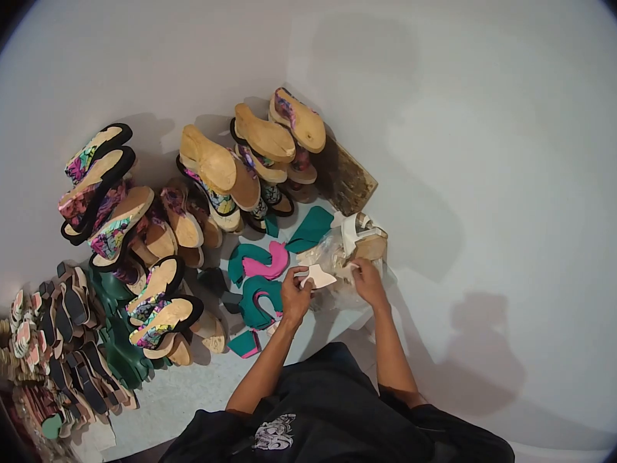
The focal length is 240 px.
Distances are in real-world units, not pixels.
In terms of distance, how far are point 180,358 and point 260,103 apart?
0.78m

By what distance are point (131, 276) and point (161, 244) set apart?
0.16 metres

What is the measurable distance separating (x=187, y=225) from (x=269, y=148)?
280mm

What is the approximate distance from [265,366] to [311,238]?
0.45m

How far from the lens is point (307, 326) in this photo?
0.69 m

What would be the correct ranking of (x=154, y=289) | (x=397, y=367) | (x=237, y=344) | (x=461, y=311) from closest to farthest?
(x=397, y=367) → (x=154, y=289) → (x=461, y=311) → (x=237, y=344)

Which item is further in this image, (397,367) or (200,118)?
(200,118)

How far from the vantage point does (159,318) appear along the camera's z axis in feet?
1.44

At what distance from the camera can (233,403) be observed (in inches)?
13.88

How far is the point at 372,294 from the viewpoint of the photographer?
20.10 inches

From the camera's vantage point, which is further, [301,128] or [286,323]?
[301,128]

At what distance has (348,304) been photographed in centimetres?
64.1

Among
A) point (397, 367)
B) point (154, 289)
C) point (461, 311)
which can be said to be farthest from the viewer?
point (461, 311)

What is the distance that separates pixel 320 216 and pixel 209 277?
1.388 feet

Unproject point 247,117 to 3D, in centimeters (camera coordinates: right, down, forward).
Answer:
(-15.5, -28.4, 53.4)

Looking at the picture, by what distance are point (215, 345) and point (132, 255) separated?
1.174 feet

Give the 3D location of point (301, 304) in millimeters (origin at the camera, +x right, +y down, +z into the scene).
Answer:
(-15, 156, 496)

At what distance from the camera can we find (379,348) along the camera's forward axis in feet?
1.53

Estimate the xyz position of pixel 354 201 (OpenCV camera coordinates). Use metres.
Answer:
(0.143, -0.093, 0.729)

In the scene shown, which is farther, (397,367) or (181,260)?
(181,260)

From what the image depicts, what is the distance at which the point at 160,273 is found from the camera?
0.48 metres

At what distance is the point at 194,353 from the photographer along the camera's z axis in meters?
0.61

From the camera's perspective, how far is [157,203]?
578 millimetres
